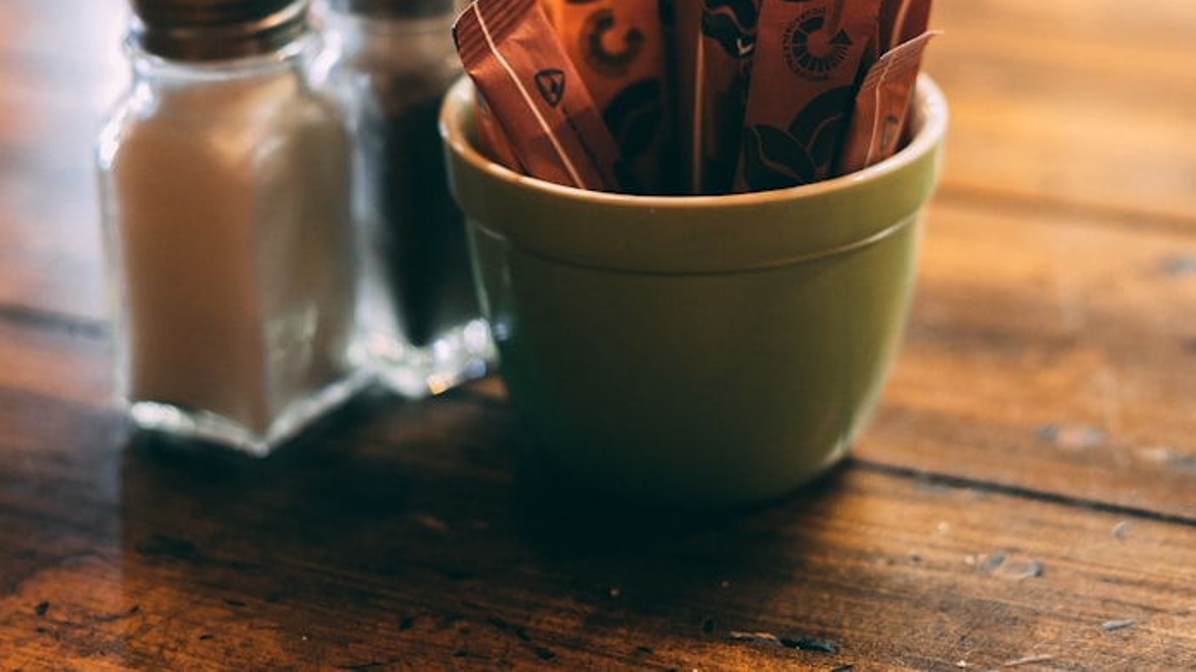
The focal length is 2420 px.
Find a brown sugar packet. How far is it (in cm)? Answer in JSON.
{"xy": [686, 50], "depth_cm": 44.5}
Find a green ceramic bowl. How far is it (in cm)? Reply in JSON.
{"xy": [695, 317], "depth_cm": 42.6}
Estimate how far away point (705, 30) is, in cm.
43.4
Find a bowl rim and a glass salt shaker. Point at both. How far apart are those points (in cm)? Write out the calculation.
Bowl rim: at (497, 172), depth ≈ 42.9 cm
Glass salt shaker: at (225, 186), depth ≈ 45.6 cm
Difference across the image ≈ 5.2 cm
Depth difference = 45.6 - 42.9 = 2.7 cm
Distance = sqrt(difference across the image^2 + depth difference^2) = sqrt(5.2^2 + 2.7^2) = 5.9 cm
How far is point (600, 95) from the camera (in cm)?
44.6
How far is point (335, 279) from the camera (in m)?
0.48
